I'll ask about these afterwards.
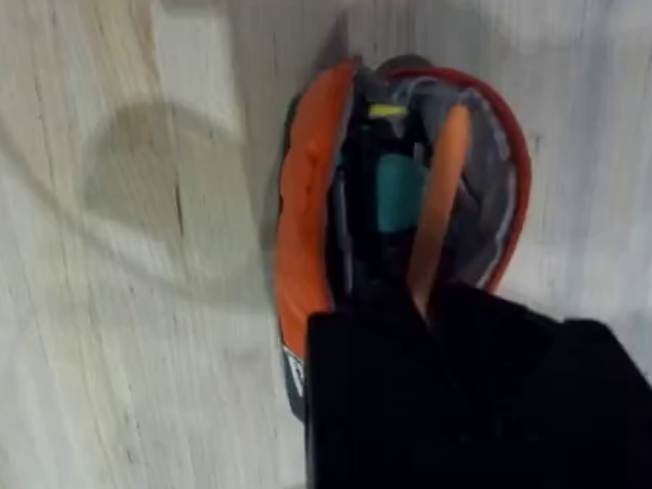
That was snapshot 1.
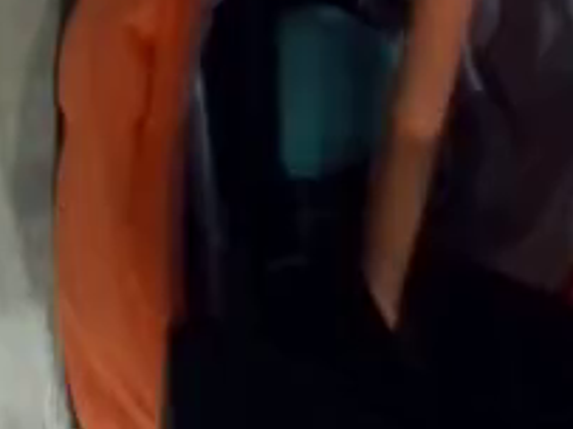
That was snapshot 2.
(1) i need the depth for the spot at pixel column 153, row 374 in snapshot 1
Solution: Its depth is about 32.8 cm.
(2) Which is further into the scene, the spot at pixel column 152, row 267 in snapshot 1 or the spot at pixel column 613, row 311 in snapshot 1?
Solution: Farther: the spot at pixel column 613, row 311 in snapshot 1
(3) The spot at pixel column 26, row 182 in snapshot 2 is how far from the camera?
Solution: 26.0 cm from the camera.
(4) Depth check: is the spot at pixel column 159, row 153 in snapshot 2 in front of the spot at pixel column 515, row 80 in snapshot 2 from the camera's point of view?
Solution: Yes
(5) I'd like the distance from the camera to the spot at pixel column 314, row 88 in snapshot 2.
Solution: 24.2 cm.
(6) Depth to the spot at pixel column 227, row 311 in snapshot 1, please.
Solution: 32.1 cm or so.
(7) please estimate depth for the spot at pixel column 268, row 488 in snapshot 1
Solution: It's about 37.1 cm away.
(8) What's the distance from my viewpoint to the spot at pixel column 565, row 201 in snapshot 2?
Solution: About 22.0 cm from the camera.
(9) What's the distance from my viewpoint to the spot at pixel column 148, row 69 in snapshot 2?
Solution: About 18.6 cm from the camera.
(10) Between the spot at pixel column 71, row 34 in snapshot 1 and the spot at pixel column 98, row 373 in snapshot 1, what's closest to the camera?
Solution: The spot at pixel column 71, row 34 in snapshot 1 is closest.
